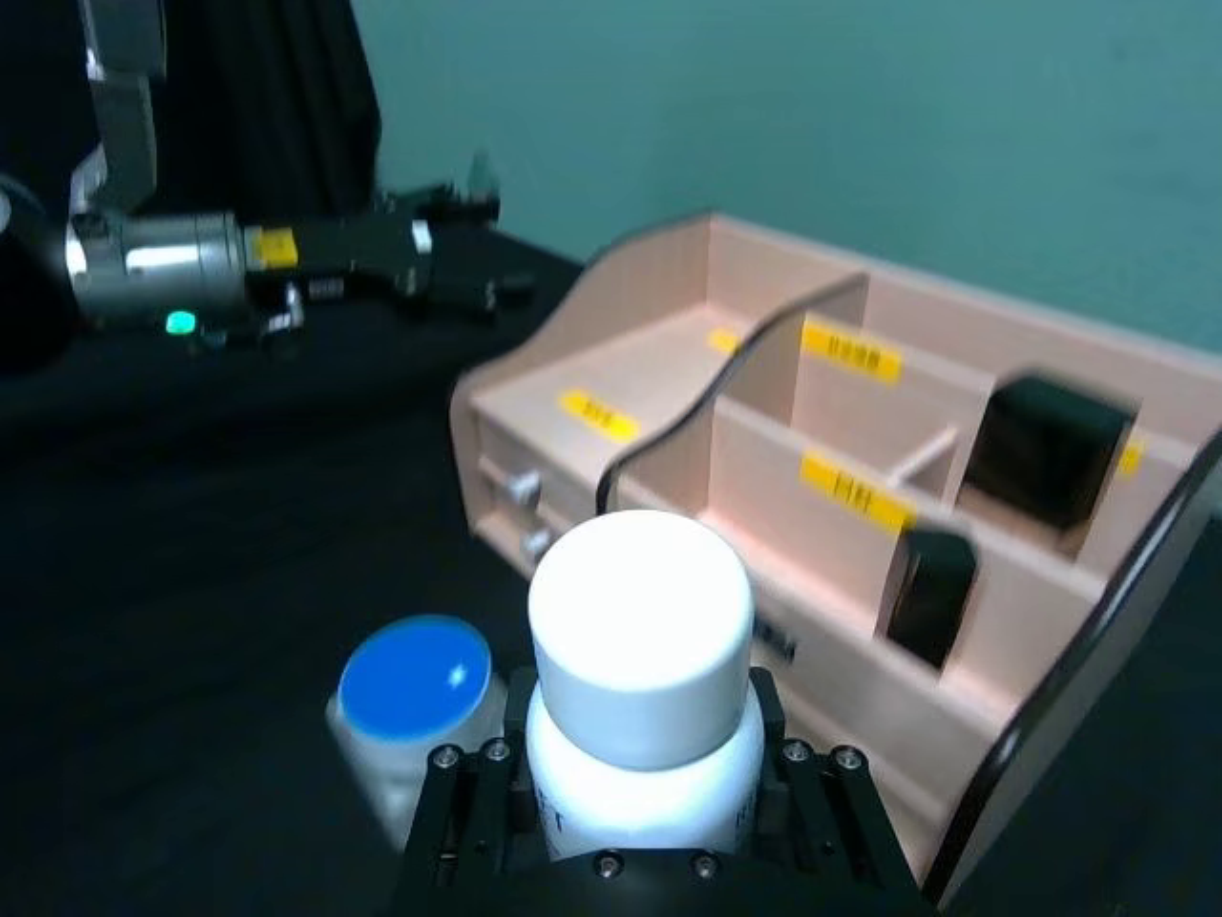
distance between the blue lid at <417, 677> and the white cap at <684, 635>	18.4 centimetres
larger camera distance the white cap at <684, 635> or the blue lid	the blue lid
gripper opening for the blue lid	5.3 centimetres
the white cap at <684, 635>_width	3.3 centimetres
